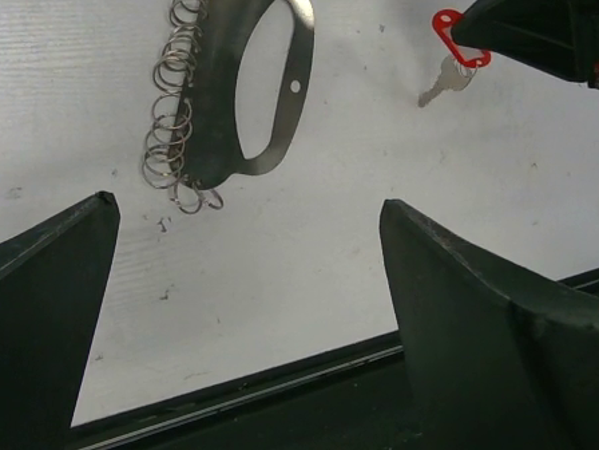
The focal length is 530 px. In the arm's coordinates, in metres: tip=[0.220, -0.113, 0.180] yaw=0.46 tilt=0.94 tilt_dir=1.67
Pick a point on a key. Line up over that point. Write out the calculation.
Key: pixel (455, 78)
Going straight down, the gripper lands at: (131, 168)
Offset right in the image ≈ 0.241 m
Offset up in the image ≈ 0.065 m
Image right, in the arm's axes = (cos(yaw), sin(yaw)) = (cos(0.46), sin(0.46)) = (0.896, 0.444)
Image up, in the arm's axes = (-sin(yaw), cos(yaw)) = (-0.444, 0.896)
Move = offset right * image right + offset up * image up = 0.241 * (0.896, 0.444) + 0.065 * (-0.444, 0.896) = (0.187, 0.165) m
Target = tip + move = (0.220, -0.113) + (0.187, 0.165) = (0.407, 0.052) m
Distance to move = sqrt(0.187^2 + 0.165^2) = 0.249 m
Lined up before moving (within 0.02 m)? 0.249 >= 0.02, so no
